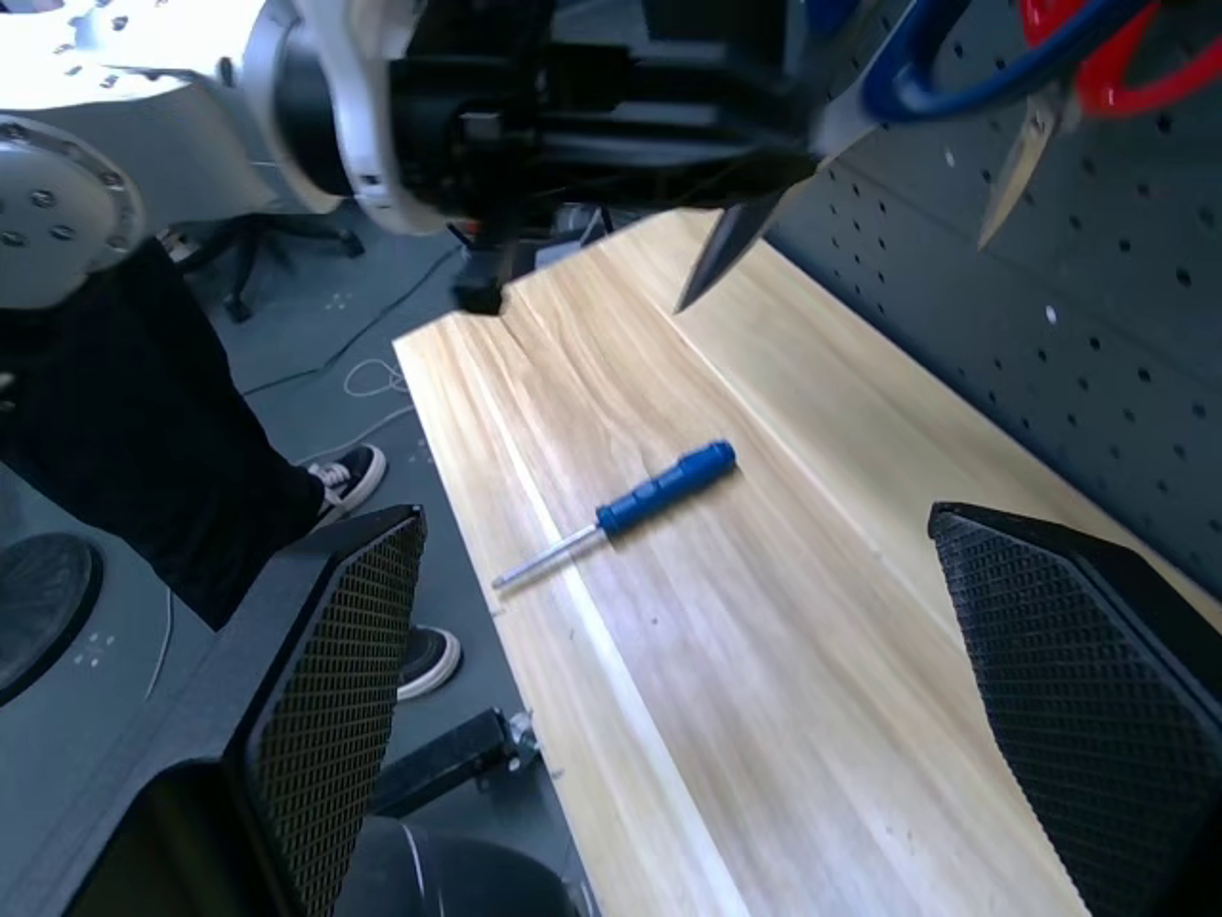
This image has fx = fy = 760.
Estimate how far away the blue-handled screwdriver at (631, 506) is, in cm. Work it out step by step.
Physical size ≈ 15.1 cm
Edges: (493, 584), (732, 451)
Size in the image = √((732 - 493)² + (584 - 451)²) = 274 px
Distance from the camera = focal length · physical size / size in the image = 760 · 15.1 / 274 = 41.9 cm
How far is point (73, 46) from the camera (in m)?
0.19
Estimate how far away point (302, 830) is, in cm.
6.4
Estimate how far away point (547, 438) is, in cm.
48.8
